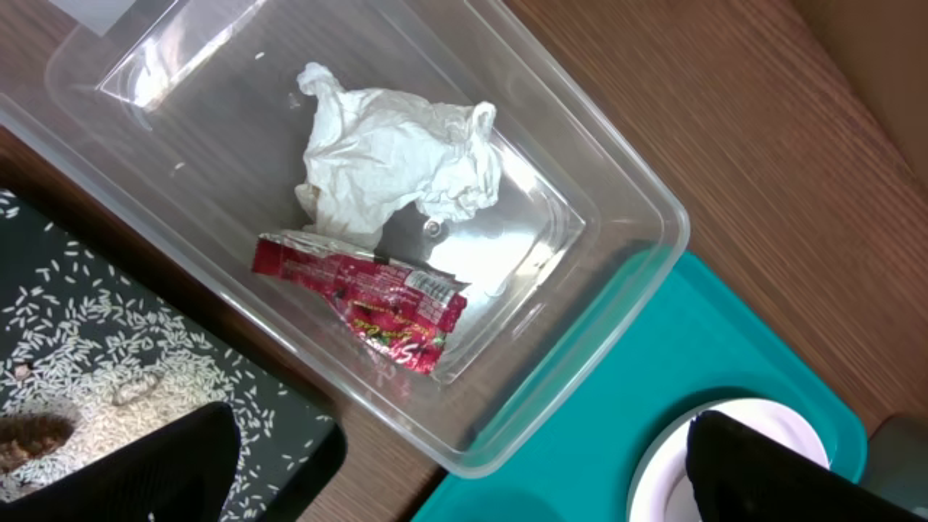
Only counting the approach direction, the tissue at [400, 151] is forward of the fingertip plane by 0.181 m.
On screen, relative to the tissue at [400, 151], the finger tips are lower.
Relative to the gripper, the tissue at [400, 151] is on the left.
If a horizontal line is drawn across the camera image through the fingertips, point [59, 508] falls below it.
